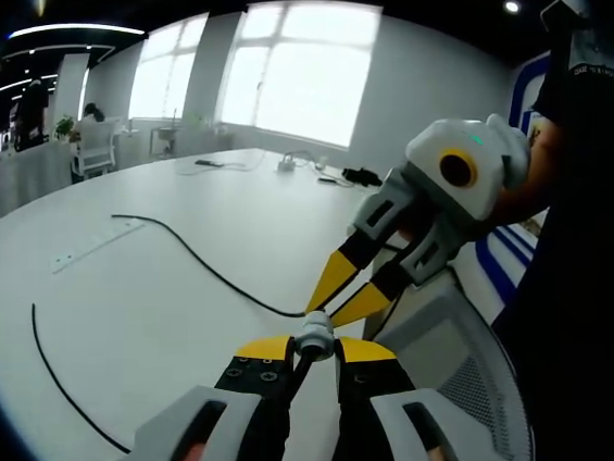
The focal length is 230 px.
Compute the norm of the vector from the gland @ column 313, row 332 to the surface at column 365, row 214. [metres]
0.10m.

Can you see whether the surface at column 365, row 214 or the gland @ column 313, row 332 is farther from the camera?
The surface at column 365, row 214.

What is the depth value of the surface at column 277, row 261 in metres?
0.50m.

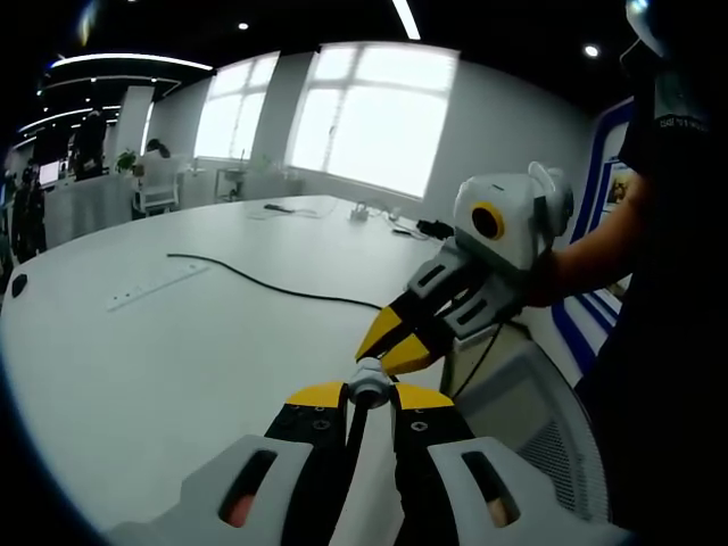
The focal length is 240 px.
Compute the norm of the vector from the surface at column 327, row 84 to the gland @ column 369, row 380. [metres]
3.29m.

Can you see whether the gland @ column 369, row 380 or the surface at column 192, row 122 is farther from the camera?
The surface at column 192, row 122.

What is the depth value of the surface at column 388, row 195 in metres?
2.43m.

